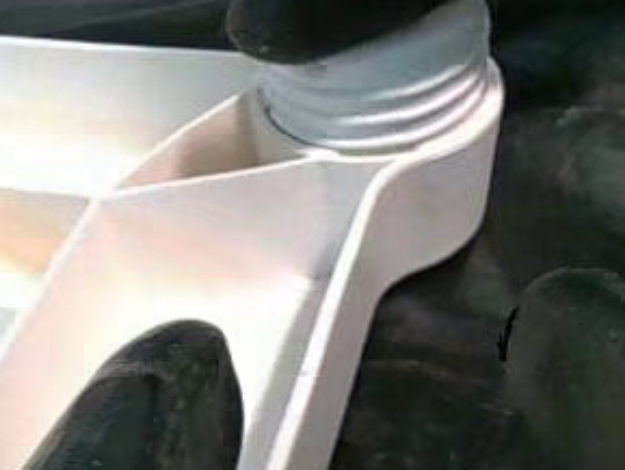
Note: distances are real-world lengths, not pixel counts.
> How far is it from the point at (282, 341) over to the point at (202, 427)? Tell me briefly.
Estimated: 7.9 cm.
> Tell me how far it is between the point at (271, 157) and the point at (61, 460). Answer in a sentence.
They're about 11.5 cm apart.
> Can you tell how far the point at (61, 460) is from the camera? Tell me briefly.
Estimated at 6.8 cm.
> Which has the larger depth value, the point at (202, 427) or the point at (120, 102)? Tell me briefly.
The point at (120, 102), by depth.
